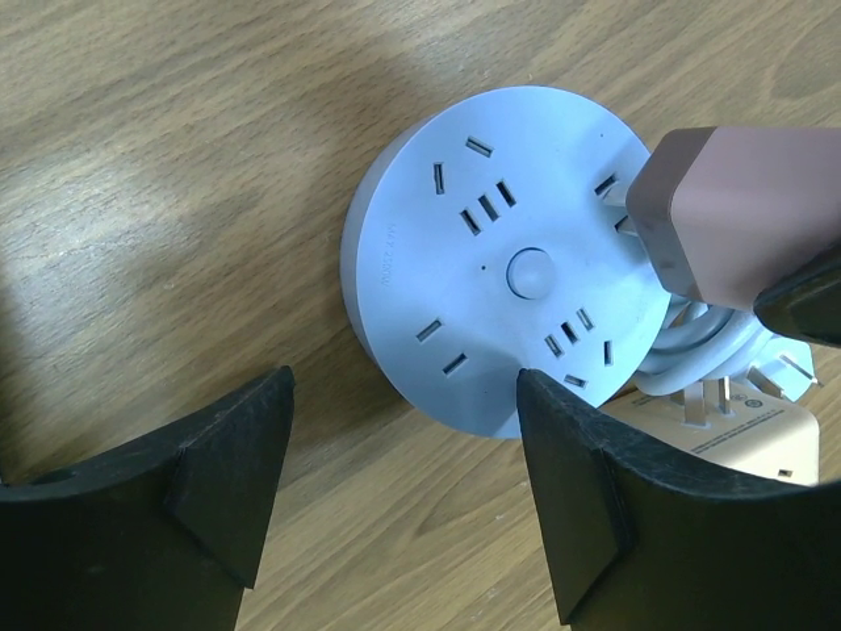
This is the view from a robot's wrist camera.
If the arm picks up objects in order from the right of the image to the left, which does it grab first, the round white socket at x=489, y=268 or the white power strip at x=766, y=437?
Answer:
the white power strip
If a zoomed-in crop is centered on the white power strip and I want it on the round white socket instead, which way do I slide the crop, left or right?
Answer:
left
